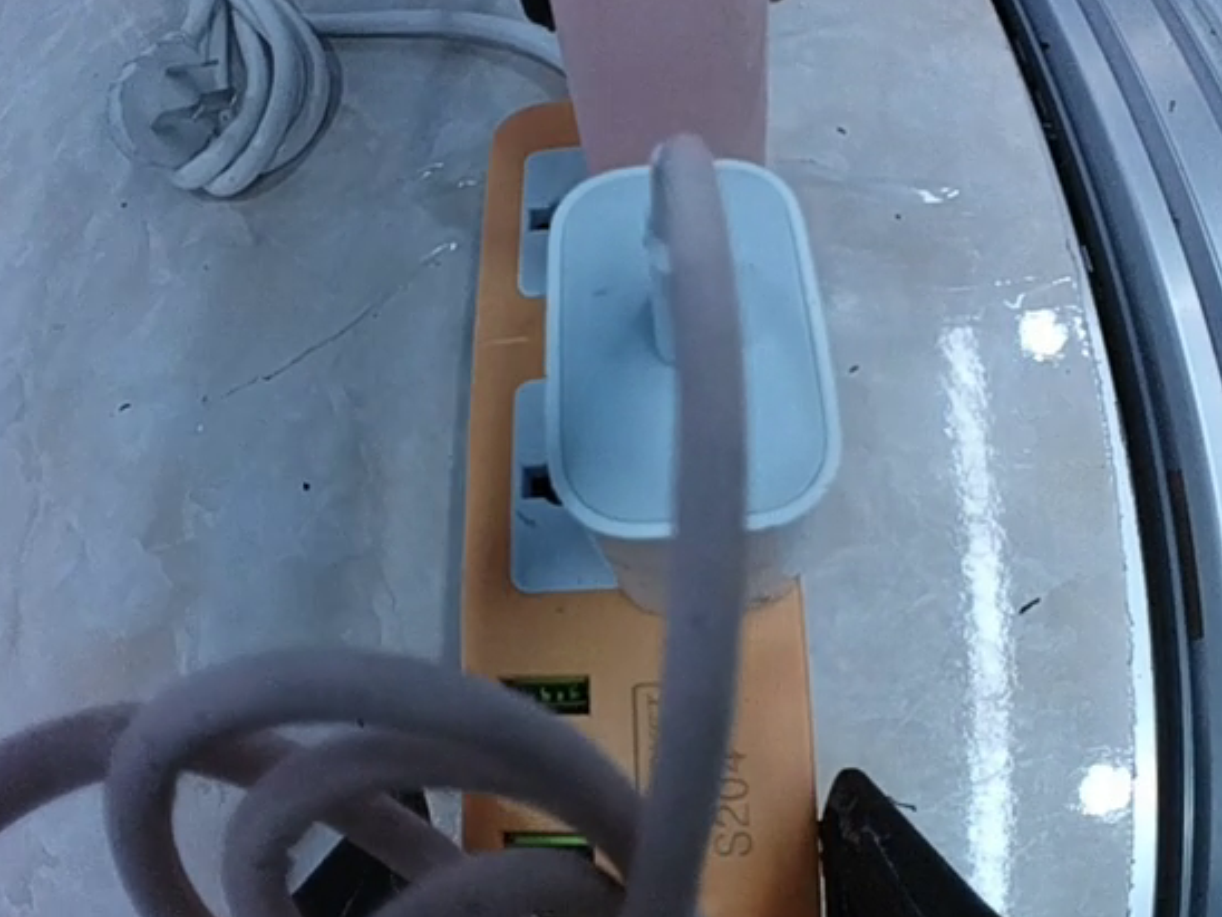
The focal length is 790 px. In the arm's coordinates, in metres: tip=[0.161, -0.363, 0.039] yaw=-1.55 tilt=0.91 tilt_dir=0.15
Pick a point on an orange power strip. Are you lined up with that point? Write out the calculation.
Orange power strip: at (770, 779)
Spot straight below the gripper: (656, 799)
Gap right in the image ≈ 0.019 m
Gap up in the image ≈ 0.004 m
Image right, in the arm's axes = (cos(yaw), sin(yaw)) = (cos(-1.55), sin(-1.55)) = (0.021, -1.000)
Image up, in the arm's axes = (-sin(yaw), cos(yaw)) = (1.000, 0.021)
Move = gap right × image right + gap up × image up = 0.019 × (0.021, -1.000) + 0.004 × (1.000, 0.021) = (0.004, -0.019) m
Target = tip + move = (0.161, -0.363) + (0.004, -0.019) = (0.165, -0.382) m
Distance to move = √(0.004² + (-0.019)²) = 0.019 m
Lined up (within 0.02 m)? 0.019 < 0.02, so yes
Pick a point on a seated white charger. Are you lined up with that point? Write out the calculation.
Seated white charger: at (596, 378)
Spot straight below the gripper: (656, 799)
Gap right in the image ≈ 0.005 m (measured parallel to the ground, though from here the point appears left of the landing spot)
Gap up in the image ≈ 0.040 m
Image right, in the arm's axes = (cos(yaw), sin(yaw)) = (cos(-1.55), sin(-1.55)) = (0.021, -1.000)
Image up, in the arm's axes = (-sin(yaw), cos(yaw)) = (1.000, 0.021)
Move = gap right × image right + gap up × image up = 0.005 × (0.021, -1.000) + 0.040 × (1.000, 0.021) = (0.040, -0.004) m
Target = tip + move = (0.161, -0.363) + (0.040, -0.004) = (0.201, -0.367) m
Distance to move = √(0.040² + (-0.004)²) = 0.040 m
Lined up (within 0.02 m)? 0.040 ≥ 0.02, so no
